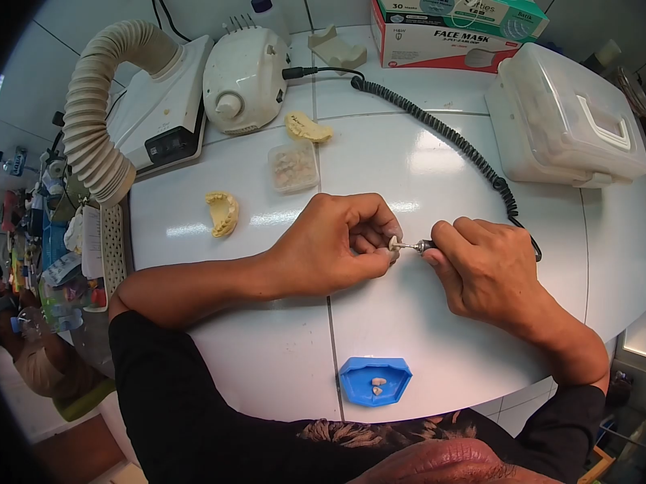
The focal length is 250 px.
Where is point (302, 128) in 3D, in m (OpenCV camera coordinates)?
(-0.027, -0.134, 0.272)

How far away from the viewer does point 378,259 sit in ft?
0.735

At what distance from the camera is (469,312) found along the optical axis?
0.643 ft

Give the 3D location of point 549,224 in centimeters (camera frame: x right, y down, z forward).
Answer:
(29.9, -2.1, 22.7)

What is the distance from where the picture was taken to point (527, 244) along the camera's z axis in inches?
7.10

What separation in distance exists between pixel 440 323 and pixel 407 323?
0.039m

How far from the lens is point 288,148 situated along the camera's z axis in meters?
0.287

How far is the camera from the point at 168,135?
25.3cm

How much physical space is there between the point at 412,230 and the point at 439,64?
0.244 m

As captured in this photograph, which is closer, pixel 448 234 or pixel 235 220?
pixel 448 234

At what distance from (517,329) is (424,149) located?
227mm

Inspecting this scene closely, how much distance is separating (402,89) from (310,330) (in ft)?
1.077

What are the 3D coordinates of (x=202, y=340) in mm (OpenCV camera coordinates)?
(-177, 141, 309)

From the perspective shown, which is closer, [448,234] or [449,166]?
[448,234]

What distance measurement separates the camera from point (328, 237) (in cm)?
20.1

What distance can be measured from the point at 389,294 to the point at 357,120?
0.212 metres

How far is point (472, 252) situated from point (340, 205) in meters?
0.121

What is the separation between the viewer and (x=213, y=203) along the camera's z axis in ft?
0.928

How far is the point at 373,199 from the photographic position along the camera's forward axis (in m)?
0.215

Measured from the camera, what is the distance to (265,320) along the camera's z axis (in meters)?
0.288
